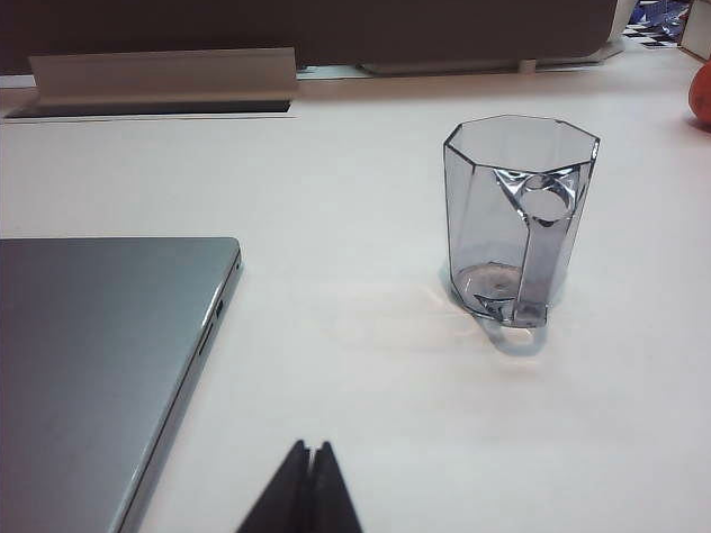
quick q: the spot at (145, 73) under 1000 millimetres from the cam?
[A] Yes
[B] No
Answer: [A] Yes
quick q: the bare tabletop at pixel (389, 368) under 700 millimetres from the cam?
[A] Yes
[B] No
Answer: [A] Yes
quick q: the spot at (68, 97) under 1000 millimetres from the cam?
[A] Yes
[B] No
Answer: [A] Yes
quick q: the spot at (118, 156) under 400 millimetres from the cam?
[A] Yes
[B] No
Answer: [B] No
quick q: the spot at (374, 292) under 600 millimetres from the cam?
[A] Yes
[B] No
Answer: [A] Yes
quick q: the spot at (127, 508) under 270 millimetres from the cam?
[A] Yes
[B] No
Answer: [A] Yes
